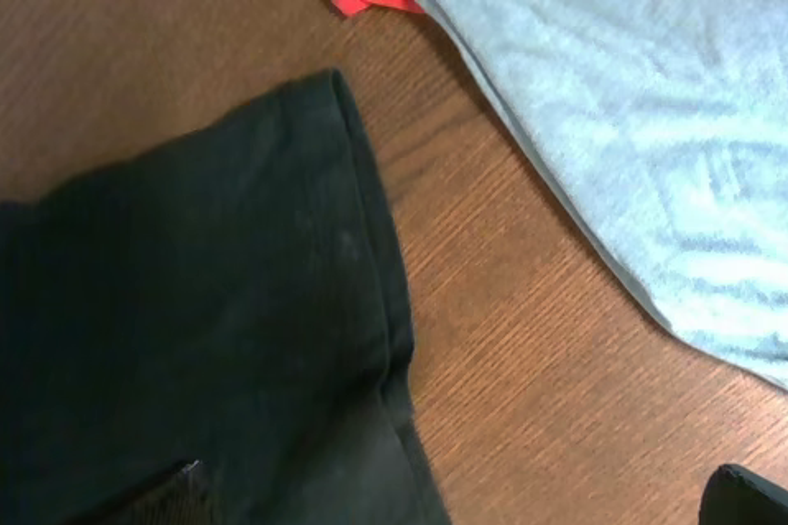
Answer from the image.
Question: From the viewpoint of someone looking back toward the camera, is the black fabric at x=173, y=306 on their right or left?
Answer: right

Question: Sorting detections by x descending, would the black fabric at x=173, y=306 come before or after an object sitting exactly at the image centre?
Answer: after

